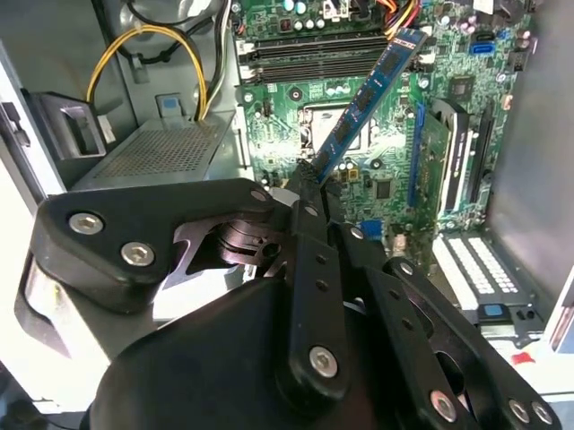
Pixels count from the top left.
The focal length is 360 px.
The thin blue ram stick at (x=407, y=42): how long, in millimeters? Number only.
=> 69
